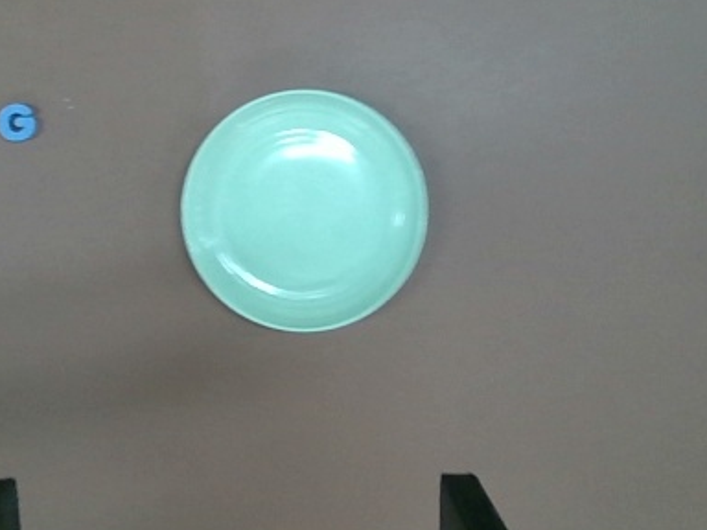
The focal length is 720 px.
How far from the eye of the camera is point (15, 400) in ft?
1.989

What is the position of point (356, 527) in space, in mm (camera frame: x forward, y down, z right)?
(645, 232, 1)

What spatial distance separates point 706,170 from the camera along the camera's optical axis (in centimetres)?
62.1

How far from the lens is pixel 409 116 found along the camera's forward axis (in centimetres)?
59.7

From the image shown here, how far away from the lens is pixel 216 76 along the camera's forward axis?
580 mm

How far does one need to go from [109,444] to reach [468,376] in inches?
12.59

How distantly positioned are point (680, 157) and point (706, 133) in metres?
0.028

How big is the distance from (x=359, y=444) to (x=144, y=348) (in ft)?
0.674

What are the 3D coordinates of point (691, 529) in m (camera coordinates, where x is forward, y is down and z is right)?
(0.667, 0.230, 0.293)

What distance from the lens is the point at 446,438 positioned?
0.639 m

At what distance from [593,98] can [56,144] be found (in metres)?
0.452

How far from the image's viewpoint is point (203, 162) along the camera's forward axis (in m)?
0.567

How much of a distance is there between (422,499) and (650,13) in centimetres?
45.3

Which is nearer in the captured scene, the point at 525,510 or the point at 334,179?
the point at 334,179

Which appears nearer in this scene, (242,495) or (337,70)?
(337,70)

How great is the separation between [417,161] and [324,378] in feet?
0.662

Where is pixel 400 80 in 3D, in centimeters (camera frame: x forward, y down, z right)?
(59.2, -15.4, 3.8)

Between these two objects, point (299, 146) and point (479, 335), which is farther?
point (479, 335)

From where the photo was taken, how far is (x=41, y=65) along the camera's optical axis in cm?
56.7

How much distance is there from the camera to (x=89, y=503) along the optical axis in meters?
0.624

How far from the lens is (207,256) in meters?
0.583
